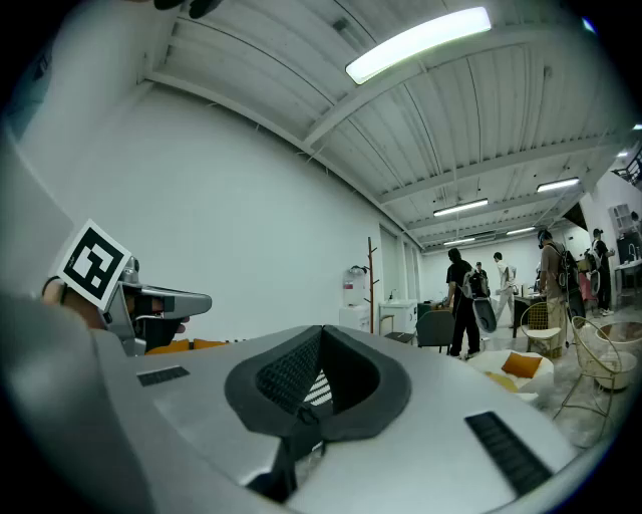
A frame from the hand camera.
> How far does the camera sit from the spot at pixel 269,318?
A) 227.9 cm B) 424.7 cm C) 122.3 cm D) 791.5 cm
C
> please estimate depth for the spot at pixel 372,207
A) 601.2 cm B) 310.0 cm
B
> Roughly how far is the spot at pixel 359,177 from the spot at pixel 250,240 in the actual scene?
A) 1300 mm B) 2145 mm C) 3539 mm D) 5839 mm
B
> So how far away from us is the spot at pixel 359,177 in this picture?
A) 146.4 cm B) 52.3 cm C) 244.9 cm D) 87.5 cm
C
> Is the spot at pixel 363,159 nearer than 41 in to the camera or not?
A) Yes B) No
B
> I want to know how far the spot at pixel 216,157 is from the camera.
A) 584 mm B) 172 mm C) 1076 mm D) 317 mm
C
